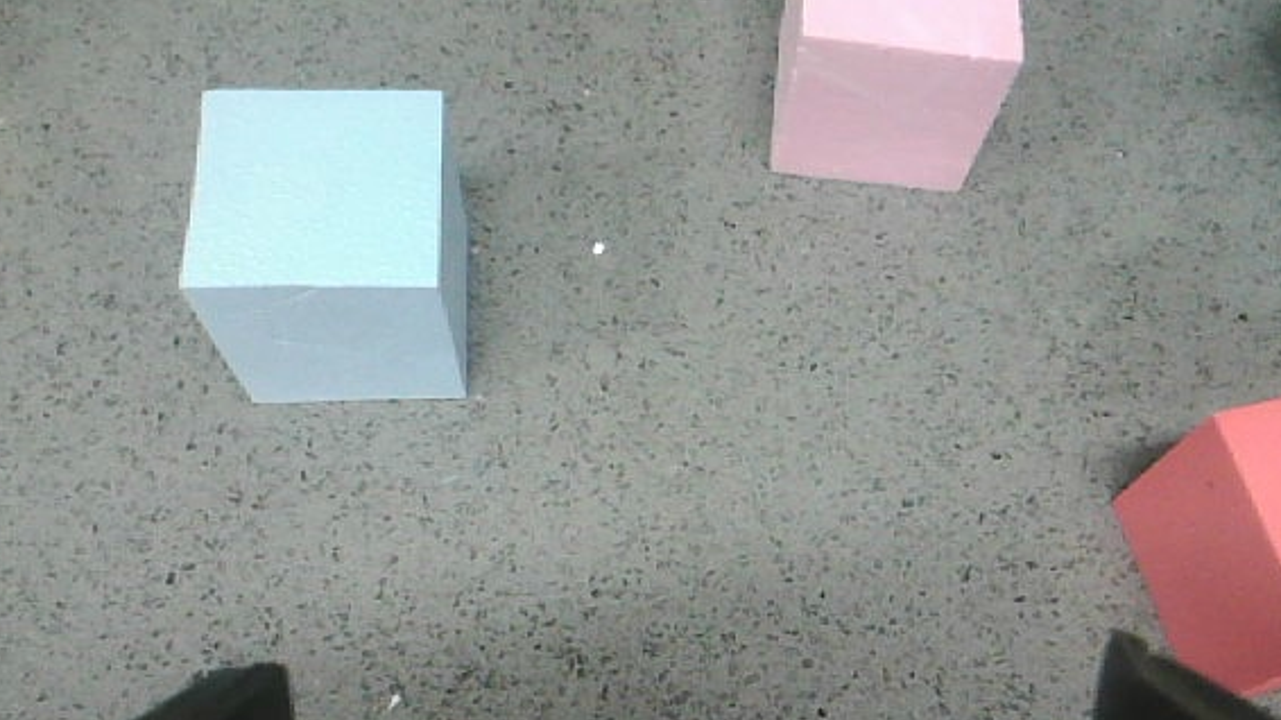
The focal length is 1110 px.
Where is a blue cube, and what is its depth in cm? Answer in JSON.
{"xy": [322, 275], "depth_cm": 26.5}
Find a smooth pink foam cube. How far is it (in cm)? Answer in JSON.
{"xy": [897, 71], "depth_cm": 31.4}
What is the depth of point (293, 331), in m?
0.282
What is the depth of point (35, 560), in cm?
29.5
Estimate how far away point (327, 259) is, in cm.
26.7
